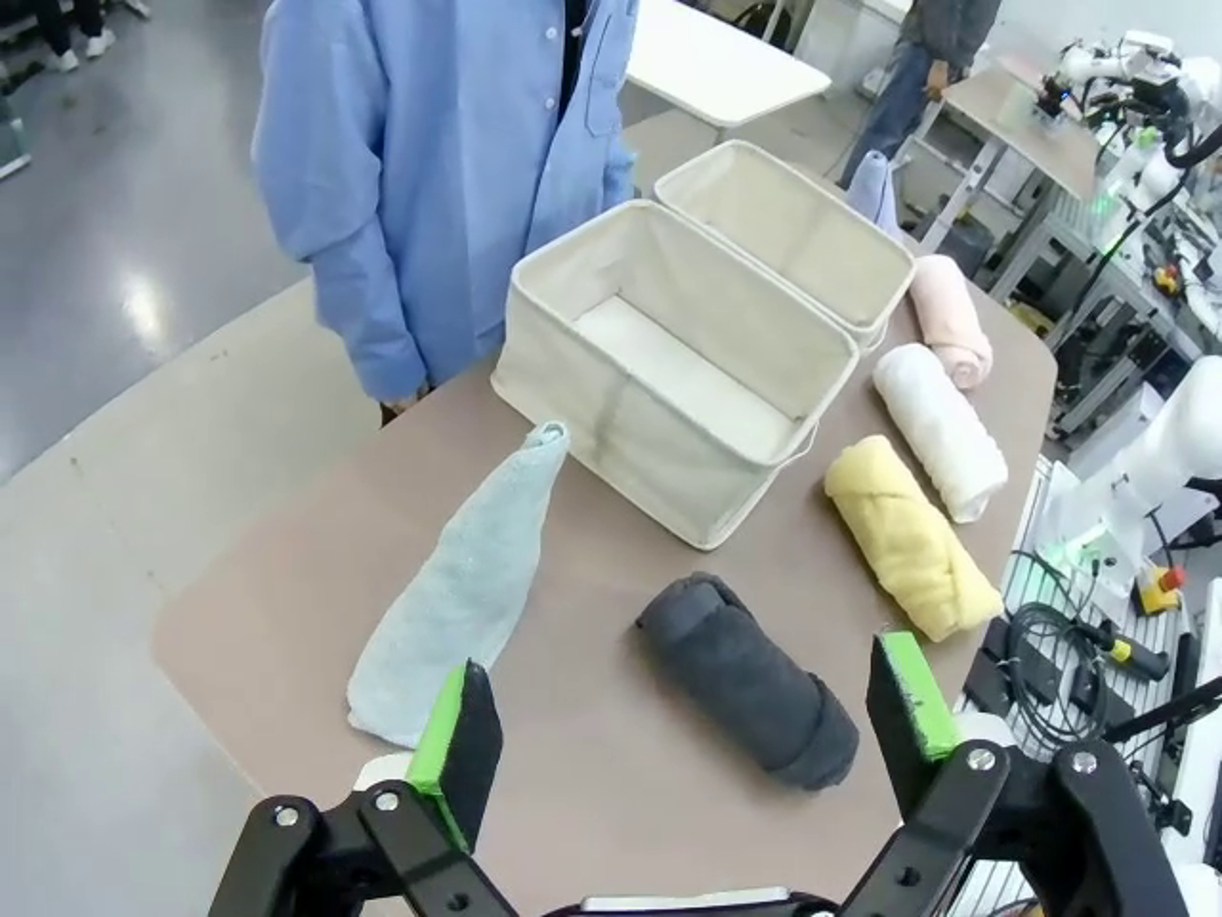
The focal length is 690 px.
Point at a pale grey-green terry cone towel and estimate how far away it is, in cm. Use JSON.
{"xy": [455, 612], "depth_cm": 45.6}
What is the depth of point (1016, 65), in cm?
267.1
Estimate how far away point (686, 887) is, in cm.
46.2
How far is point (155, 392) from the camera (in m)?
1.532
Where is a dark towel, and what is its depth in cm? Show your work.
Pixel: (778, 711)
Edges: (716, 720), (784, 653)
Size in pixels = √((784 - 716)² + (720 - 653)²) = 95 px
Physical size ≈ 7.4 cm
Depth = focal length × physical size / size in pixels = 690 × 7.4 / 95 = 53.7 cm
